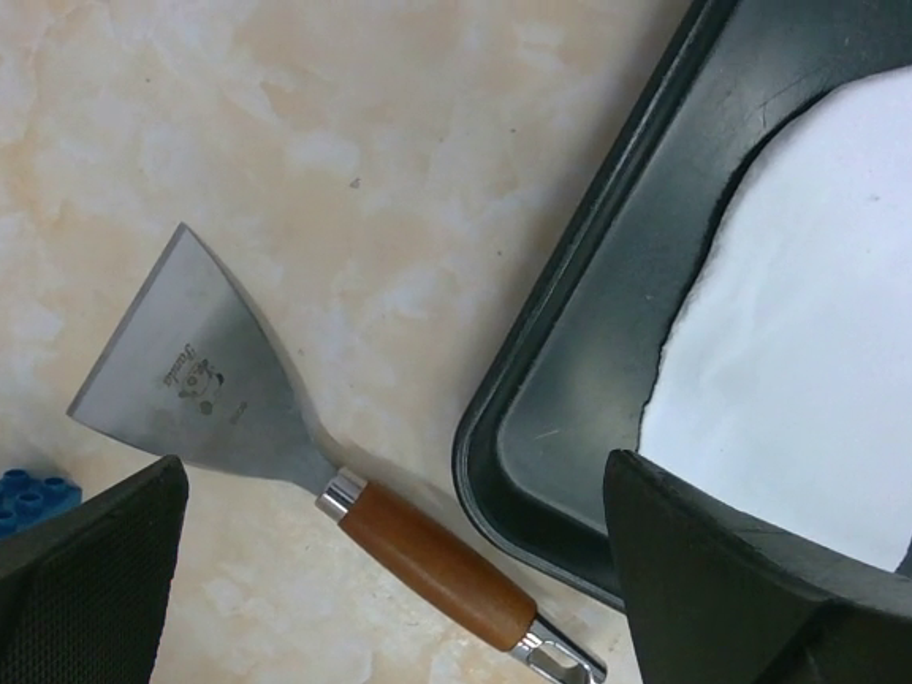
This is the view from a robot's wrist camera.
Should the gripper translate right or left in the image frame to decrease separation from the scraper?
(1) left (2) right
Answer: 1
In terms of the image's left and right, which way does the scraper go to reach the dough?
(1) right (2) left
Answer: 1
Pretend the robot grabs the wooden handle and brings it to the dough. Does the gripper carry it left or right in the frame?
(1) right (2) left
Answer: 1
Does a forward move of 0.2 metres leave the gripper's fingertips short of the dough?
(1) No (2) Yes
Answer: 1
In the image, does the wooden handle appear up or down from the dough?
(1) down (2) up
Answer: 1
